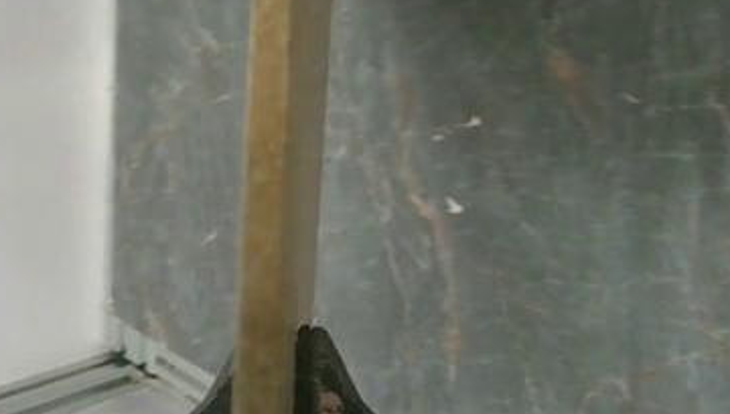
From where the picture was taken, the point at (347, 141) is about 52.6 cm away.
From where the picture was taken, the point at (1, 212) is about 65.6 cm away.
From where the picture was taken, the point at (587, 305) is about 44.2 cm away.
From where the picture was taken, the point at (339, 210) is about 54.0 cm away.
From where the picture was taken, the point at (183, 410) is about 70.8 cm away.
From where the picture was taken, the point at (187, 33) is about 60.5 cm away.
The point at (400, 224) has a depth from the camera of 50.9 cm.
